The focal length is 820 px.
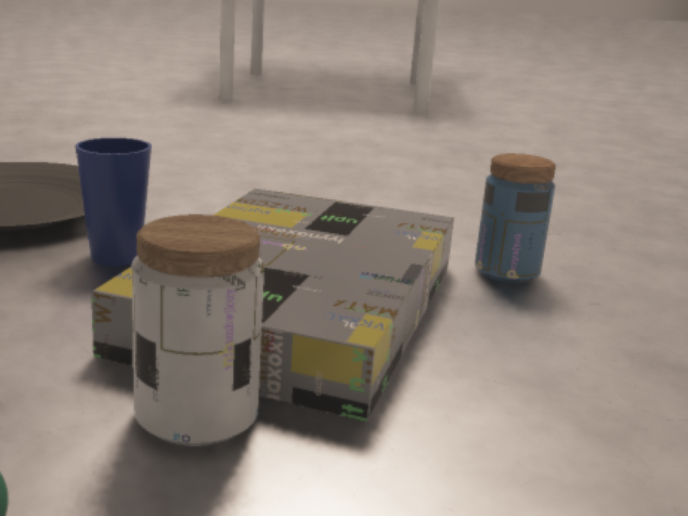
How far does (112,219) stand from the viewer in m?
0.72

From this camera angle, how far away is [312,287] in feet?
1.94

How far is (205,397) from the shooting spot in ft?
1.53

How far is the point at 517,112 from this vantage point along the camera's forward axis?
1654 millimetres

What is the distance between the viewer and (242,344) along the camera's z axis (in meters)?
0.47

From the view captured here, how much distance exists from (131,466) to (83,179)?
1.096ft

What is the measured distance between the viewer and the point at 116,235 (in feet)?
2.38

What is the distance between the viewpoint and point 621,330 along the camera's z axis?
692 mm

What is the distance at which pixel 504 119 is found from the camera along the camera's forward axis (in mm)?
1568

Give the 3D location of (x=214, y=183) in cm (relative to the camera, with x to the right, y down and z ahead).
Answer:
(-16.3, -9.4, 102.3)

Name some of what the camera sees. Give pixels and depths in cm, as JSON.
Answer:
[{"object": "box", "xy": [320, 296], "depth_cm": 57.8}, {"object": "jar", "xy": [196, 327], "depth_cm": 44.9}]

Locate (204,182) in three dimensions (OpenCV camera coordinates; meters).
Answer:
(-0.177, -0.096, 1.027)
